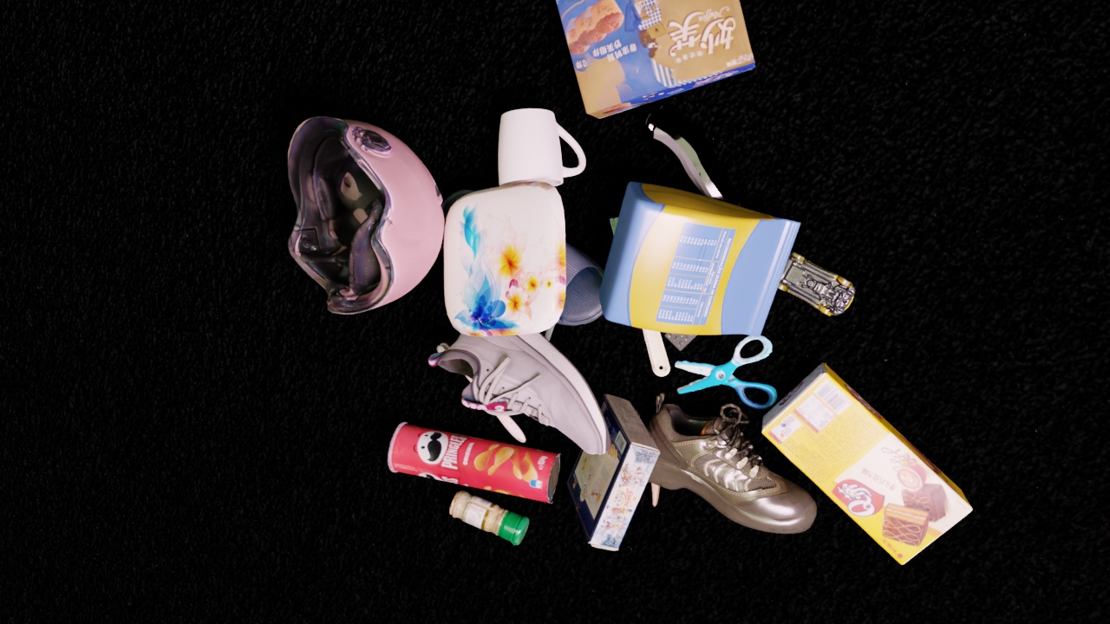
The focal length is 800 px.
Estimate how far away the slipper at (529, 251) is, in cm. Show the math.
Edge pixels: (443, 270), (602, 270)
Physical span across the view ≈ 20.4 cm
Apparent span = 602 − 443 = 159 px
Distance from the camera = focal length × physical span ÷ apparent span = 800 × 20.4 ÷ 159 = 102.6 cm
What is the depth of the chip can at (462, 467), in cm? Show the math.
Edge pixels: (389, 445), (557, 479)
Physical span across the view ≈ 23.7 cm
Apparent span = √((557 − 389)² + (479 − 445)²) = 171 px
Distance from the camera = focal length × physical span ÷ apparent span = 800 × 23.7 ÷ 171 = 110.9 cm
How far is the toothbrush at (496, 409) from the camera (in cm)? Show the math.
Edge pixels: (440, 343), (524, 442)
Physical span across the view ≈ 18.2 cm
Apparent span = √((524 − 440)² + (442 − 343)²) = 130 px
Distance from the camera = focal length × physical span ÷ apparent span = 800 × 18.2 ÷ 130 = 112.0 cm
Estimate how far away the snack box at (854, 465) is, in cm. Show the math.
Edge pixels: (790, 391), (942, 535)
Physical span across the view ≈ 25.5 cm
Apparent span = √((942 − 790)² + (535 − 391)²) = 209 px
Distance from the camera = focal length × physical span ÷ apparent span = 800 × 25.5 ÷ 209 = 97.6 cm
